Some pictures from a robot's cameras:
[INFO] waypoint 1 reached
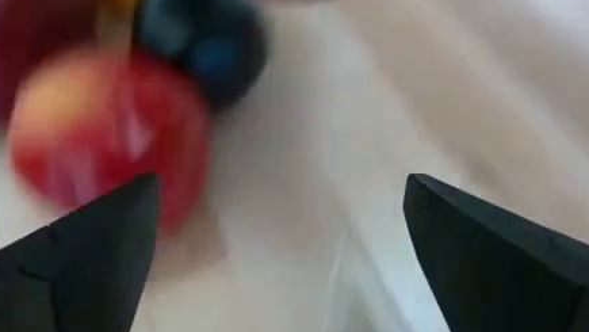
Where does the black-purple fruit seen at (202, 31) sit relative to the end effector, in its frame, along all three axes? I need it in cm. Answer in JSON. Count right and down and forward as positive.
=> {"right_cm": -2.5, "down_cm": -2.9, "forward_cm": 6.0}
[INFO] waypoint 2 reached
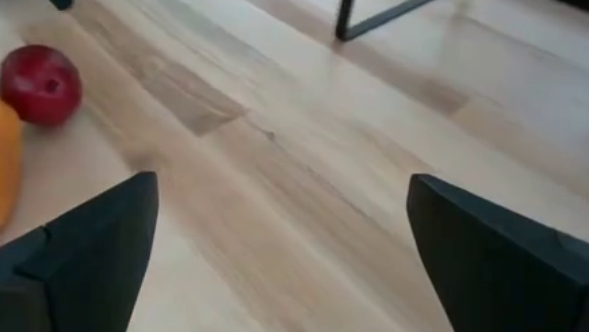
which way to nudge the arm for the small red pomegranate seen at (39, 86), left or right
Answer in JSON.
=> {"answer": "left"}
